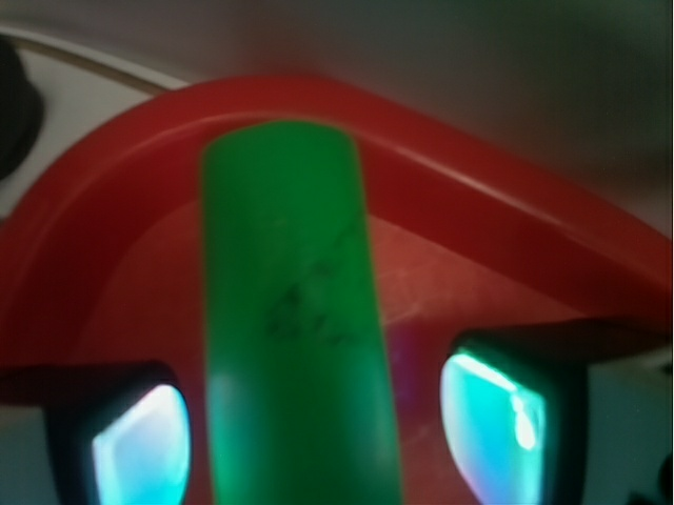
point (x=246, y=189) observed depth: 2 inches
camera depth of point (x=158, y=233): 3 inches
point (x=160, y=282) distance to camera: 3 inches
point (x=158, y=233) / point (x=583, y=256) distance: 3 inches
